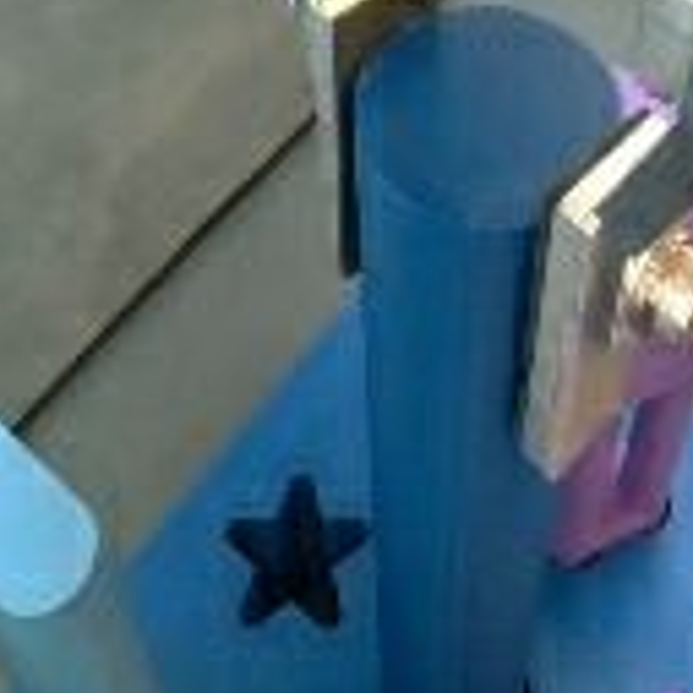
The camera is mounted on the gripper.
Looking through the camera, the surface at column 68, row 510 is about one hundred fifty-eight millimetres away.
The distance between the lens and the surface at column 166, row 652 is two hundred fifty-three millimetres.
Along the viewing axis, the surface at column 171, row 433 lies beyond the surface at column 259, row 608 by ninety-seven millimetres.
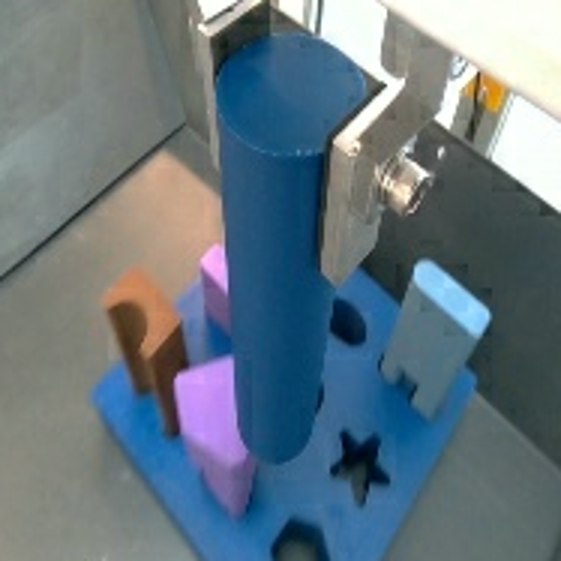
Looking through the camera, the surface at column 88, row 193 is about five hundred twenty millimetres away.
The distance between the lens and the surface at column 100, row 247 is four hundred ninety-nine millimetres.
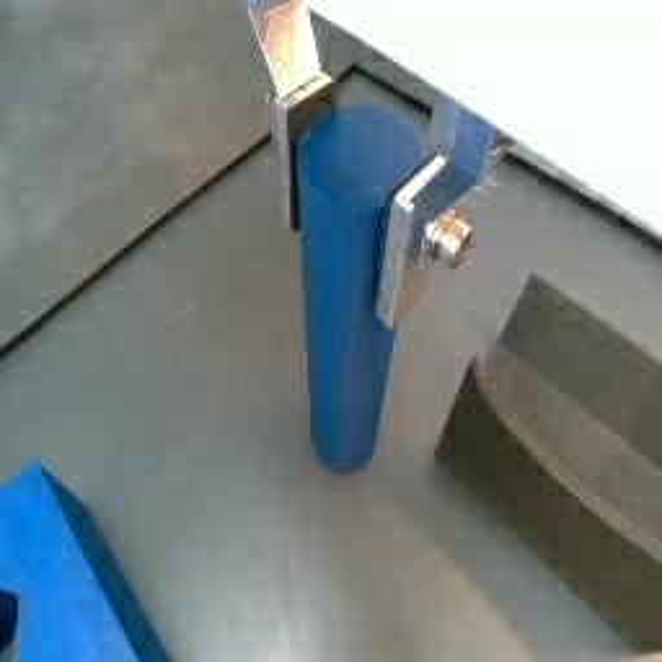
Looking through the camera, the surface at column 474, row 133 is about one hundred one millimetres away.
The distance between the lens and the surface at column 412, row 202 is one hundred fourteen millimetres.
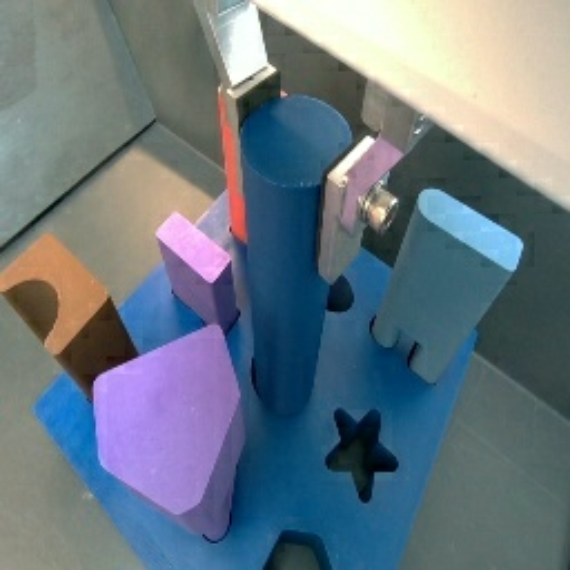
Looking through the camera, the surface at column 421, row 297 is about two hundred six millimetres away.
The distance between the lens and the surface at column 348, row 315 is two hundred sixty-eight millimetres.
